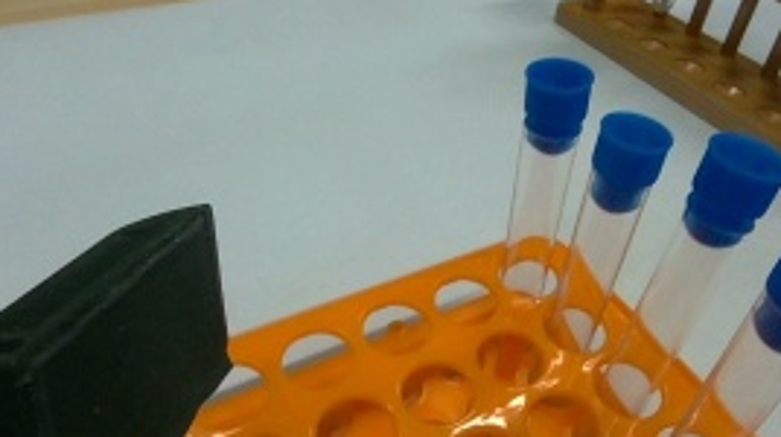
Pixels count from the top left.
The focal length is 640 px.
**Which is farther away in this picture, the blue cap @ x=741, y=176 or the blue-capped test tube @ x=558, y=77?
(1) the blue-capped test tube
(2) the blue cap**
(1)

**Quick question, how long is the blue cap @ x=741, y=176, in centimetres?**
2.3cm.

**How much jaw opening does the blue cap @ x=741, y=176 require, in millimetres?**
14mm.

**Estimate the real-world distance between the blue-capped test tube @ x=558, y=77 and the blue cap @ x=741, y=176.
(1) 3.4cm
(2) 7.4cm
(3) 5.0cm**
(3)

